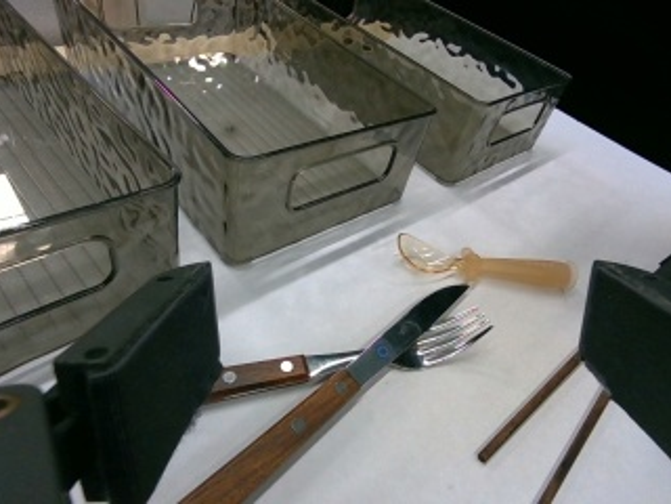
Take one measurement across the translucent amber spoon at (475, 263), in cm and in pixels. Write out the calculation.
Real size ≈ 12.0 cm
Opposite edges: (399, 250), (573, 281)
Apparent size = √((573 - 399)² + (281 - 250)²) = 177 px
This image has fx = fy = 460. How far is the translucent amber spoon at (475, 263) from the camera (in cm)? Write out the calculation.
Depth = focal length × real size / apparent size = 460 × 12.0 / 177 = 31.2 cm
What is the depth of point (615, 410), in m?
0.25
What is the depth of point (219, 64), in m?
0.43
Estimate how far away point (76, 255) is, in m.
0.24
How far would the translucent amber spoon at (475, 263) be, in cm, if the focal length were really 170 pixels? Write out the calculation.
Depth = focal length × real size / apparent size = 170 × 12.0 / 177 = 11.5 cm
